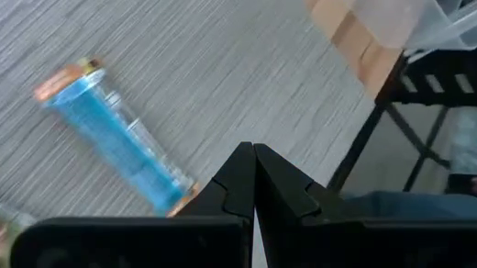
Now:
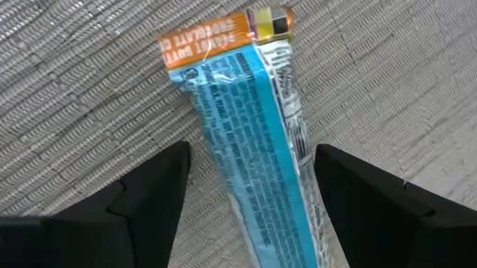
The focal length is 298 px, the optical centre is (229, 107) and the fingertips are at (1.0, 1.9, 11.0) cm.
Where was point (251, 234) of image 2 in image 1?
[126, 171]
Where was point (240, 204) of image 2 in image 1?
[109, 157]
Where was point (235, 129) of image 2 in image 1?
[86, 117]
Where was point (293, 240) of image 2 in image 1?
[148, 167]
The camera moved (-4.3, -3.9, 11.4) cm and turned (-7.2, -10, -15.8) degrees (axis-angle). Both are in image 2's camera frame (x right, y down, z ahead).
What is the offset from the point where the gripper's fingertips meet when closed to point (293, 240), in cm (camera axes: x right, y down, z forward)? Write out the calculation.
Same point in image 1: (148, 167)
Lens distortion: small
Corrected for the turn = (148, 167) rotated by (7.2, 10, 15.8) degrees = (194, 112)
Shift in y = 112 - 240 = -128 px
Pixels from centre = 112 - 107 = 5 px
Depth = (focal length · move down - pixels from centre · move ahead) / shift = (298 · (-3.9) - 5 · 11.4) / (-128) = (-1162.2 - 57) / (-128) = -1219.2 / (-128) = 9.5 cm
Right of the camera = (x - centre x) · depth / focal length = (293 - 229) · 9.5 / 298 = 2.0 cm
Down from the camera = (y - centre y) · depth / focal length = (240 - 107) · 9.5 / 298 = 4.2 cm
From the fingertips = (right, down, depth) - fingertips = (2.0, 4.2, 9.5) - (1.0, 1.9, 11.0) = (1.0, 2.3, -1.5) cm
Would closing now pinch that exact spot? maybe
